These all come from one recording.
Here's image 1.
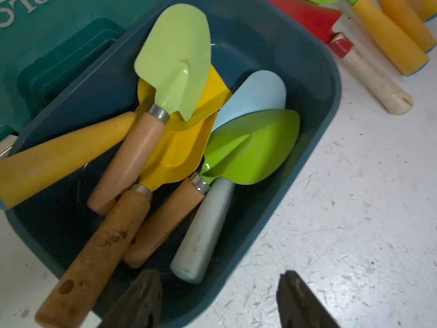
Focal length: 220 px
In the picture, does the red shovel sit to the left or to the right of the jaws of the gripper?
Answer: Right.
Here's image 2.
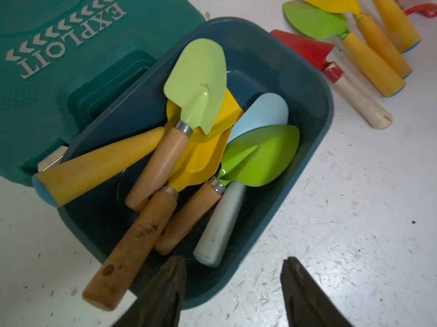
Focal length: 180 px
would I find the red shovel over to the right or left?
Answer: Right.
